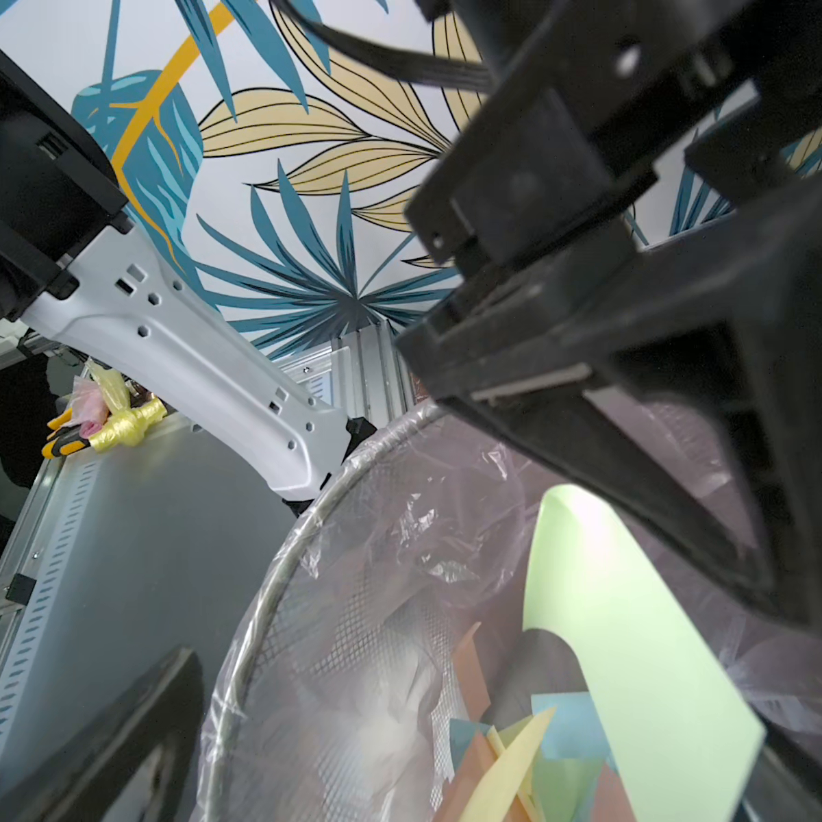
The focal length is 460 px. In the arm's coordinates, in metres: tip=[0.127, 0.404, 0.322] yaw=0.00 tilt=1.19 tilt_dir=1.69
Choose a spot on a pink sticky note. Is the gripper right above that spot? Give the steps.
Pink sticky note: pixel (467, 669)
Where the gripper would land: (529, 763)
Offset right in the picture ≈ -0.037 m
Offset up in the picture ≈ 0.049 m
Picture right, in the arm's axes = (cos(yaw), sin(yaw)) = (cos(0.00), sin(0.00)) = (1.000, 0.000)
Picture up, in the arm's axes = (-sin(yaw), cos(yaw)) = (0.000, 1.000)
Move = offset right × picture right + offset up × picture up = -0.037 × (1.000, 0.000) + 0.049 × (0.000, 1.000) = (-0.037, 0.049) m
Target = tip + move = (0.127, 0.404) + (-0.037, 0.049) = (0.090, 0.453) m
Distance to move = √((-0.037)² + 0.049²) = 0.061 m
Lined up (within 0.02 m)? 0.061 ≥ 0.02, so no
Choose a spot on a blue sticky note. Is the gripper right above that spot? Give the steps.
Blue sticky note: pixel (573, 740)
Where the gripper would land: (529, 763)
Offset right in the picture ≈ 0.021 m
Offset up in the picture ≈ 0.012 m
Picture right, in the arm's axes = (cos(yaw), sin(yaw)) = (cos(0.00), sin(0.00)) = (1.000, 0.000)
Picture up, in the arm's axes = (-sin(yaw), cos(yaw)) = (0.000, 1.000)
Move = offset right × picture right + offset up × picture up = 0.021 × (1.000, 0.000) + 0.012 × (0.000, 1.000) = (0.021, 0.012) m
Target = tip + move = (0.127, 0.404) + (0.021, 0.012) = (0.148, 0.416) m
Distance to move = √(0.021² + 0.012²) = 0.024 m
Lined up (within 0.02 m)? 0.024 ≥ 0.02, so no
